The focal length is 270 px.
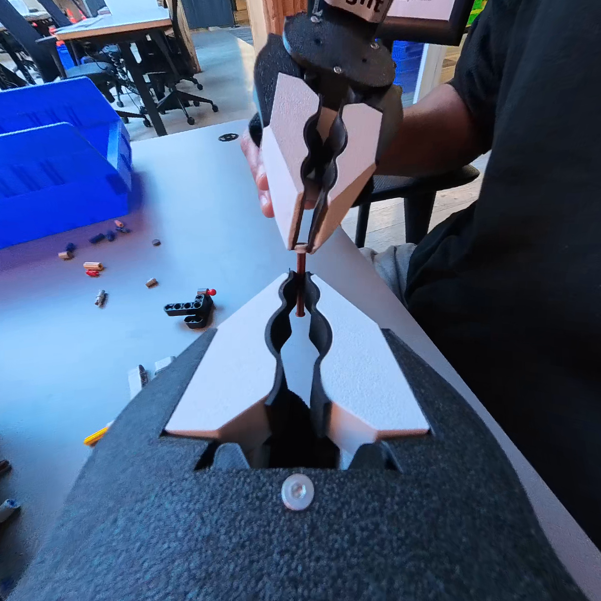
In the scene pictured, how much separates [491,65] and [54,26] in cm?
641.8

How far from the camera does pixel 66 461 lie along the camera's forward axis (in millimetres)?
162

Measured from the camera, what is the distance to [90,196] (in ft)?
1.004

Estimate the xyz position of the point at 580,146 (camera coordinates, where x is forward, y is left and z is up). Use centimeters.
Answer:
(16.6, -17.3, 9.5)

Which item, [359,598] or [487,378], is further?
[487,378]

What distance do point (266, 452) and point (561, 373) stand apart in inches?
8.13

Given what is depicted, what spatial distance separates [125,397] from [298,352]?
0.123 m

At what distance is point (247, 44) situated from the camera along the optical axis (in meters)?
4.729

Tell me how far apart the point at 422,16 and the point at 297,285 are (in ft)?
1.671

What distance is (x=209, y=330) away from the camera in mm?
95

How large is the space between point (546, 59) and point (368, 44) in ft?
0.396

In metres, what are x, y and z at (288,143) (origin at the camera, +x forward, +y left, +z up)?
(0.137, 0.006, 0.079)

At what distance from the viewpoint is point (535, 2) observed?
20.5cm

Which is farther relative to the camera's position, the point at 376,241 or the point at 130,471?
the point at 376,241

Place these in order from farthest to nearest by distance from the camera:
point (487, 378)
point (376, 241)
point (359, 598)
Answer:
point (376, 241), point (487, 378), point (359, 598)

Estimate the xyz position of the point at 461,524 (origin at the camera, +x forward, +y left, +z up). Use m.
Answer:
(0.045, -0.027, -0.038)

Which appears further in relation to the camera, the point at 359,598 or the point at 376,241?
the point at 376,241

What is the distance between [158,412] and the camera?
0.067 m

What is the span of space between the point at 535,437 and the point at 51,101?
0.662m

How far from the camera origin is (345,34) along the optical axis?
0.170 metres

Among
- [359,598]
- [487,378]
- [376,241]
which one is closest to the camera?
[359,598]

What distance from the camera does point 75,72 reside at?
2.295 m

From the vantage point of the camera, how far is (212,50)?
4714mm
